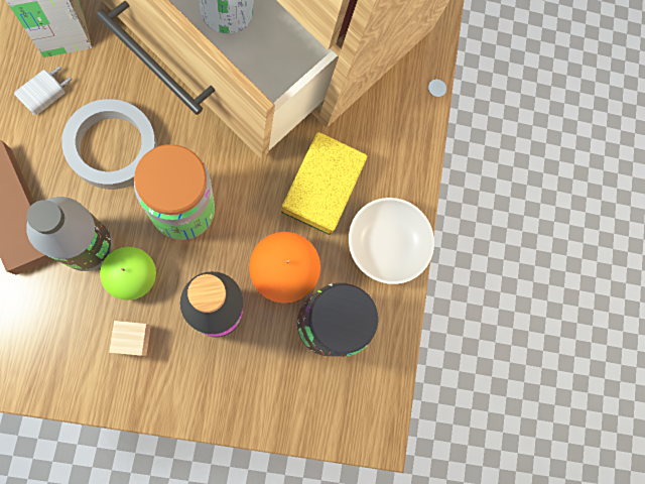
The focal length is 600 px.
Depth reading at the bottle at <69, 233>? In metres, please. A rough figure will do. Leave out the unit.
Answer: 0.58
Need depth of the surface at <607, 243> from the camera. In metres, please. A rough figure will do. Leave out the unit.
Answer: 1.64
is the surface at <356, 448> more distant from the lens than the surface at <468, 43>
Yes or no?
Answer: no
What is the distance between the camera and the block at <14, 217>? In metres, please. A rough figure will do. Leave out the unit.
Answer: 0.67
Give me the depth of the cube at <130, 338>. In metres, please. A rough figure will do. Leave out the unit.
Answer: 0.66
is the surface at <307, 202> further away than 0.96 meters from cam
Yes or no?
Answer: no
2 meters: is the surface at <82, 257> farther than that from the camera? Yes or no?
Answer: no
